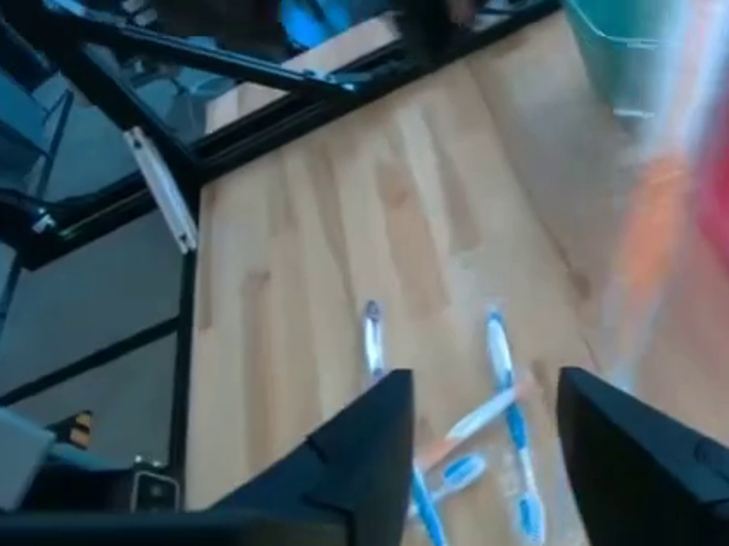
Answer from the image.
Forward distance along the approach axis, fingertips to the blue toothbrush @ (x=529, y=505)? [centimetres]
That'd be 20.5 cm.
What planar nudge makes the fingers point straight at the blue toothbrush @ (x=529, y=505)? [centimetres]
Approximately 4.5 cm right and 20.1 cm down.
